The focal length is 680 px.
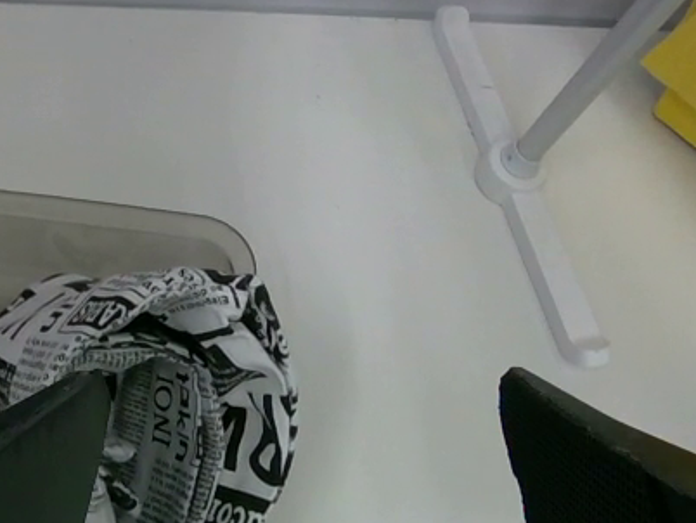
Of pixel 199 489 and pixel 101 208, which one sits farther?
pixel 101 208

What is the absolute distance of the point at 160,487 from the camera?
39.6 cm

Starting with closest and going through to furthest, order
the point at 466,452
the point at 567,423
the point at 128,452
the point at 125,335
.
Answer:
the point at 567,423 → the point at 125,335 → the point at 128,452 → the point at 466,452

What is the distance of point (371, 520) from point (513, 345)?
18.4 centimetres

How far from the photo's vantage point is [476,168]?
0.623 m

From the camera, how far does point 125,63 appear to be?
24.00 inches

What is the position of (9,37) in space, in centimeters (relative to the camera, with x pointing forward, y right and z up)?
(59.9, -30.7, 20.4)

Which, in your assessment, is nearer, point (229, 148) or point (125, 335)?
point (125, 335)

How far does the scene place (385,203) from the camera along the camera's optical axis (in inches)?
23.35

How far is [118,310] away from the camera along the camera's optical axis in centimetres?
30.7

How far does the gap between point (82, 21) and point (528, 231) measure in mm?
447

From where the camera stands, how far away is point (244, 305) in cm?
32.1

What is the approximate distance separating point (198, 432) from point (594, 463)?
12.25 inches

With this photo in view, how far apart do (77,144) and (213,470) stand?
1.076ft

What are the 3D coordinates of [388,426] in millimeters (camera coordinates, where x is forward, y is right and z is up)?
(505, 30, -124)

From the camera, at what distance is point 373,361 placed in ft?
1.725

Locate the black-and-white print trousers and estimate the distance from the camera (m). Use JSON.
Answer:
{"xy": [180, 402], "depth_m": 0.393}

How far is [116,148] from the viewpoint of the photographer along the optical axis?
56.8 centimetres
